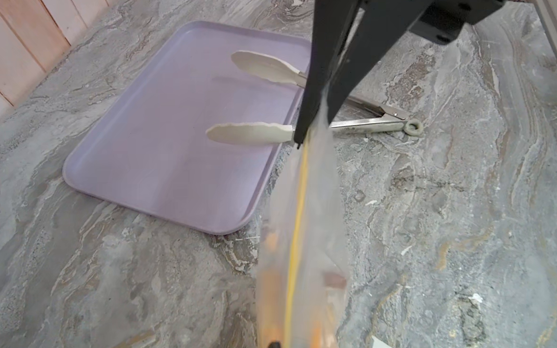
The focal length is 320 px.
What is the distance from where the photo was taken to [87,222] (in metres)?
0.324

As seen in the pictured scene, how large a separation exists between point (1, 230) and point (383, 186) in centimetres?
38.7

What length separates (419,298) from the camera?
269 millimetres

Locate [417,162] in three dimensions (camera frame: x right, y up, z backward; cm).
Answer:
(15.2, 1.2, -34.6)

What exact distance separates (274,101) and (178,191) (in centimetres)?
15.7

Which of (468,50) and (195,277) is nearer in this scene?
(195,277)

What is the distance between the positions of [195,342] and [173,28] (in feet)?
1.445

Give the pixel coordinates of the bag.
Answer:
(313,225)

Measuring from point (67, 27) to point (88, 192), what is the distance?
320 millimetres

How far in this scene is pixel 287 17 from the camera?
51.9 cm

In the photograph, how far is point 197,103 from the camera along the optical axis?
409mm

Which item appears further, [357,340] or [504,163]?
[504,163]

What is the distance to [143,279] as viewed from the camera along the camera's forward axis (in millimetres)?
290

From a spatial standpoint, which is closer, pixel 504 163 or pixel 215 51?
pixel 504 163

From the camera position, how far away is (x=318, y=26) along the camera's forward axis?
126 millimetres

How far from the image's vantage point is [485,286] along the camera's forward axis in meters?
0.271

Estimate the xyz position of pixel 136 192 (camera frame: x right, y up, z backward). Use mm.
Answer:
(-149, -19, -339)

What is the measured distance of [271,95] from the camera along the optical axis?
1.354ft
